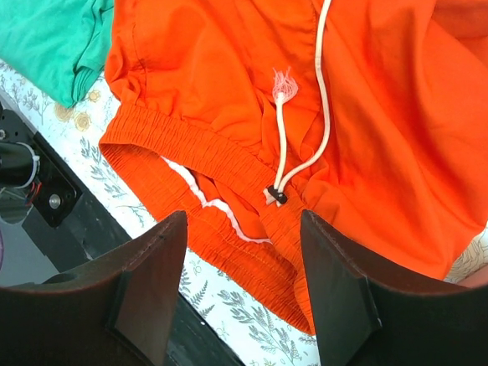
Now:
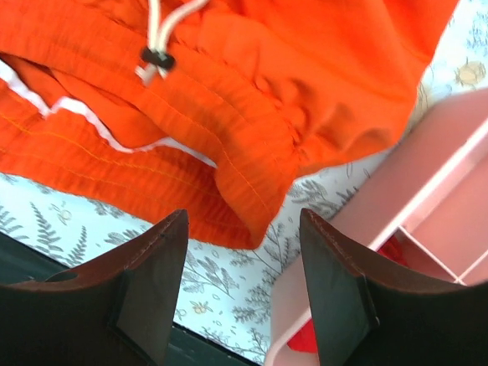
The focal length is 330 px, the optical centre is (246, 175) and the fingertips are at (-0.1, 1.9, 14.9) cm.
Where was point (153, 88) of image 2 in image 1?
[270, 209]
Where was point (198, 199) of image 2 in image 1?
[284, 287]
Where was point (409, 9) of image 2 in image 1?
[462, 194]
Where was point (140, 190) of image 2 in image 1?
[248, 270]
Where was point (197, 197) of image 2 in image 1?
[284, 285]
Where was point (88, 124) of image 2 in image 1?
[227, 218]
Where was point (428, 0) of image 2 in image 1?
[477, 190]
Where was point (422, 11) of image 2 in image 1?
[472, 196]
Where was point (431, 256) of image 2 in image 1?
out of view
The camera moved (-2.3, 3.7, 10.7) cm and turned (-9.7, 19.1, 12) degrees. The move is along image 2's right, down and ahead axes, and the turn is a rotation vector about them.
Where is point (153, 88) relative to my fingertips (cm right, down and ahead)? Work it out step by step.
In image 1: (270, 209)
Lens distortion: small
With the camera's turn undone = (270, 209) rotated by (9.7, -19.1, -12) degrees = (159, 159)
Shift in y = 159 - 88 = 71 px
Pixels from centre = 159 - 175 = -16 px
Depth = (focal length * move down - pixels from centre * move ahead) / shift = (330 * 3.7 - (-16) * 10.7) / 71 = (1221 - (-171.2)) / 71 = 1392.2 / 71 = 19.6 cm
Right of the camera = (x - centre x) * depth / focal length = (153 - 246) * 19.6 / 330 = -5.5 cm
Down from the camera = (y - centre y) * depth / focal length = (88 - 175) * 19.6 / 330 = -5.2 cm
From the fingertips = (right, down, depth) - fingertips = (-5.5, -5.2, 19.6) - (-0.1, 1.9, 14.9) = (-5.4, -7.1, 4.7) cm
Between the fingers? no
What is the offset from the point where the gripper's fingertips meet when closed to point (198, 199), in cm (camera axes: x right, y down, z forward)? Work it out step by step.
In image 1: (284, 287)
Lens distortion: small
With the camera's turn undone = (284, 287) rotated by (9.7, -19.1, -12) degrees = (190, 230)
Shift in y = 230 - 199 = 31 px
Pixels from centre = 230 - 175 = 55 px
Depth = (focal length * move down - pixels from centre * move ahead) / shift = (330 * 3.7 - 55 * 10.7) / 31 = (1221 - 588.5) / 31 = 632.5 / 31 = 20.4 cm
Right of the camera = (x - centre x) * depth / focal length = (198 - 246) * 20.4 / 330 = -3.0 cm
Down from the camera = (y - centre y) * depth / focal length = (199 - 175) * 20.4 / 330 = 1.5 cm
From the fingertips = (right, down, depth) - fingertips = (-3.0, 1.5, 20.4) - (-0.1, 1.9, 14.9) = (-2.9, -0.4, 5.5) cm
Between the fingers? no
